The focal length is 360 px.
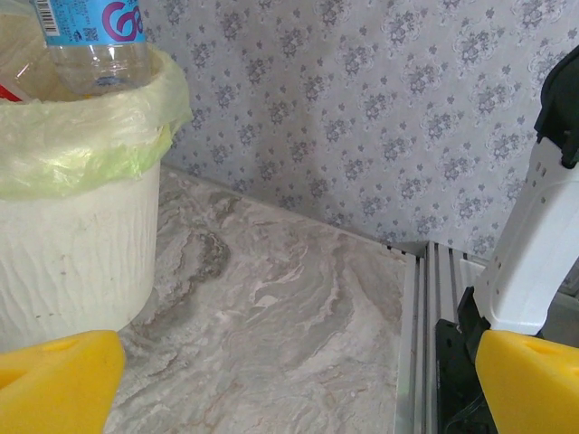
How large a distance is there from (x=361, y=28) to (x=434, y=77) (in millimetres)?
144

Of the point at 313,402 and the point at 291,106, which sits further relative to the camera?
the point at 291,106

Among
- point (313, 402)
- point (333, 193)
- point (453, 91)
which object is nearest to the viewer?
point (313, 402)

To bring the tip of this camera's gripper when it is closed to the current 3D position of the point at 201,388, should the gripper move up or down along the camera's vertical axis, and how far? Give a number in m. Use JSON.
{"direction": "down", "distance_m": 0.158}

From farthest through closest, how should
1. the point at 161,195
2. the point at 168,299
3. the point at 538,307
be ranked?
the point at 161,195 > the point at 168,299 > the point at 538,307

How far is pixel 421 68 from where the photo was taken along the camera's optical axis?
1.903 feet

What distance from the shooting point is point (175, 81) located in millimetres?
331

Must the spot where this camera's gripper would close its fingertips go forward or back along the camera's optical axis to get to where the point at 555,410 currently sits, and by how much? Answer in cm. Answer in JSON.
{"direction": "back", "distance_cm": 2.7}

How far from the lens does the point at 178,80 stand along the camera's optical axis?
337mm

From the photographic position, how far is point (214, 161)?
796mm

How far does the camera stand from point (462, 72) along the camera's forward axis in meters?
0.57

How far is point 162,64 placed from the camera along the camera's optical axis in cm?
34.2

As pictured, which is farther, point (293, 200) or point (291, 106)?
point (293, 200)

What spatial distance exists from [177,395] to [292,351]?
0.485ft

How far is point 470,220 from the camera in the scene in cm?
68.4

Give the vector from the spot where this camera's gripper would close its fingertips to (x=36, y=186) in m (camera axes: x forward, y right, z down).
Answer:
(0.157, -0.184, -0.057)

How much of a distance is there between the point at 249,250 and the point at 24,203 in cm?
37.0

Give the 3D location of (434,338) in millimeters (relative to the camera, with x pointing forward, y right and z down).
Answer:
(531, 212, 182)

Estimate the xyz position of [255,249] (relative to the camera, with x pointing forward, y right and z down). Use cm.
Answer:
(60.6, -6.5, 5.4)

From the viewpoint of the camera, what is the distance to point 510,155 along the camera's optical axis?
1.986ft

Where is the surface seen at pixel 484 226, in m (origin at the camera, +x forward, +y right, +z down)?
(0.682, 0.369, 0.017)

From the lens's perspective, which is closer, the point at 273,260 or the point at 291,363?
the point at 291,363

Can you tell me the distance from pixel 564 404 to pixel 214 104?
742 mm

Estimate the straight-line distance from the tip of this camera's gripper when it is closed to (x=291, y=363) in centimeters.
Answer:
38.5

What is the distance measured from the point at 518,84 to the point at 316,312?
47.4cm

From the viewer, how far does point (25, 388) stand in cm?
6.3

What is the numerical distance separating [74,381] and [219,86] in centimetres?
69.8
